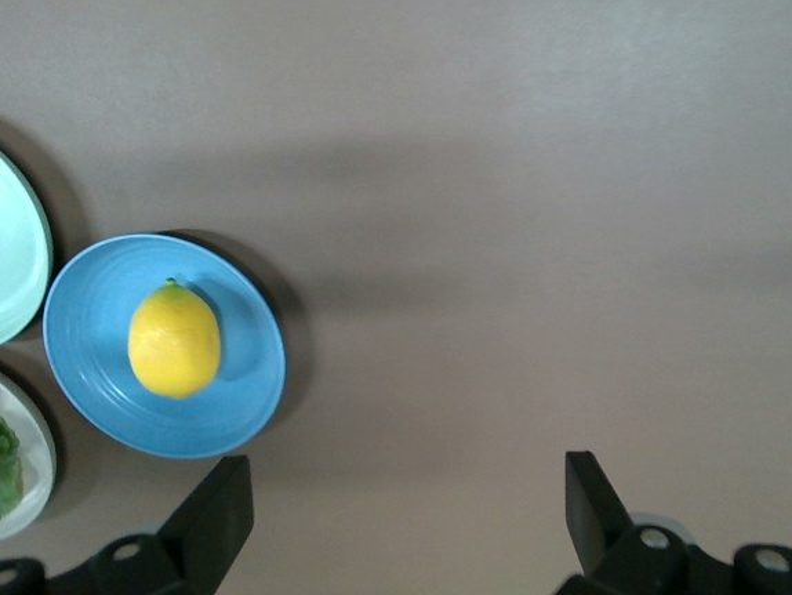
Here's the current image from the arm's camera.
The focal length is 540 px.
### To slide the lemon away from the centre of the photo, which side of it should you push on, left or right?
Right.

### Which direction, right or left, do you sweep the lemon to get it closer to the gripper, as the camera sees it?
Right.

